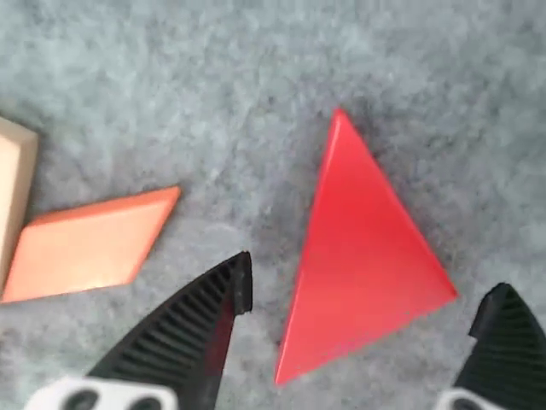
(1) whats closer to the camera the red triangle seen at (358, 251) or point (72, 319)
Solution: The red triangle seen at (358, 251).
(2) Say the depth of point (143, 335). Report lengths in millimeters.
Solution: ~88 millimeters.
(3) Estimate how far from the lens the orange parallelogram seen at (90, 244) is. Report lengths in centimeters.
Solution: ~11.3 centimeters.
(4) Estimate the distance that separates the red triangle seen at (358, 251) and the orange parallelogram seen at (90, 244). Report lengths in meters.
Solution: ~0.078 meters.
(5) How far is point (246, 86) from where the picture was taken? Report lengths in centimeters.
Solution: ~10.0 centimeters.
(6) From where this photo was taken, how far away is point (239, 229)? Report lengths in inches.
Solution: ~4.7 inches.
